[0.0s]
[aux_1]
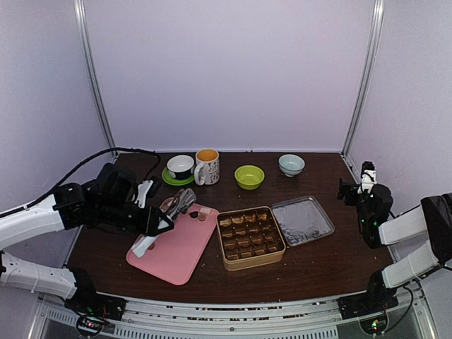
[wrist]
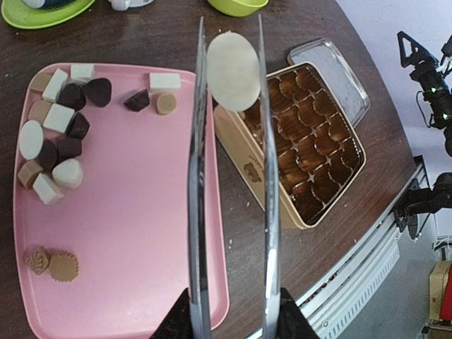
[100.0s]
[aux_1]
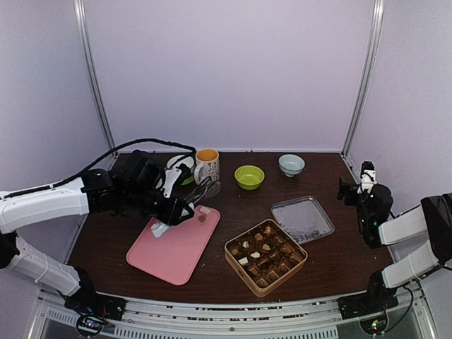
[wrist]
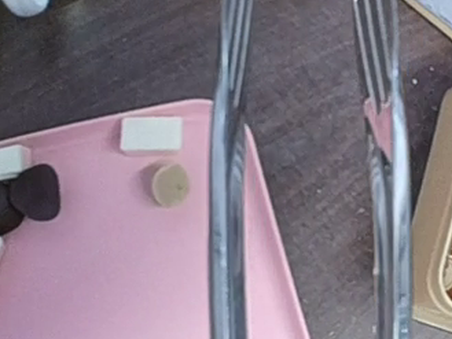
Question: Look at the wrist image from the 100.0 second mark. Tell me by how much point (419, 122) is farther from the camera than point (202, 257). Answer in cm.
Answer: approx. 4.0 centimetres

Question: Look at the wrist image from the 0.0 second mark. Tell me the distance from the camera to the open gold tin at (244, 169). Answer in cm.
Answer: approx. 28.3 centimetres

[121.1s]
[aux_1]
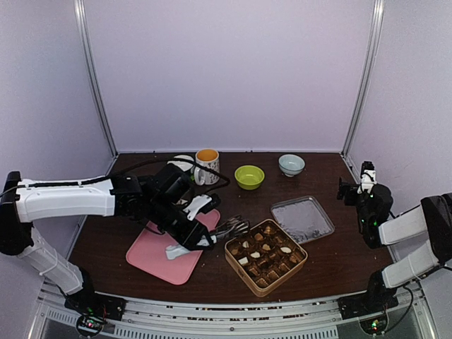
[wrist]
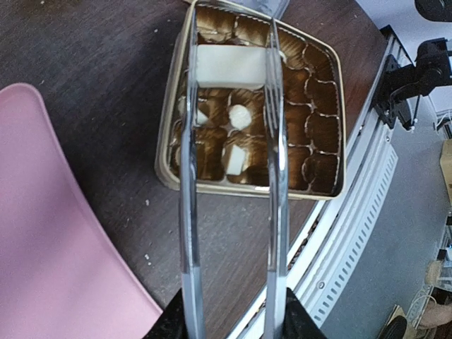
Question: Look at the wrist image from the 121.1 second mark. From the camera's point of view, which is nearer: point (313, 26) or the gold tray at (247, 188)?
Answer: the gold tray at (247, 188)

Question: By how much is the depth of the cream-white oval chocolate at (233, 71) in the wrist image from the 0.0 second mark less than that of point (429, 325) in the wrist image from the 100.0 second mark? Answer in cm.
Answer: 16.0 centimetres

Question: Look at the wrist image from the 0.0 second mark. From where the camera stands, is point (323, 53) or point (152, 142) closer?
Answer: point (152, 142)

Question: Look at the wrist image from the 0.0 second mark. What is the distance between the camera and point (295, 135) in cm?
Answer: approx. 28.5 centimetres

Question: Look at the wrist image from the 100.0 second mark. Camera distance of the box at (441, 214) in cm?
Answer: approx. 24.0 centimetres

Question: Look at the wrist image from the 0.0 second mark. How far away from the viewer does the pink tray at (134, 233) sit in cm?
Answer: approx. 22.4 centimetres

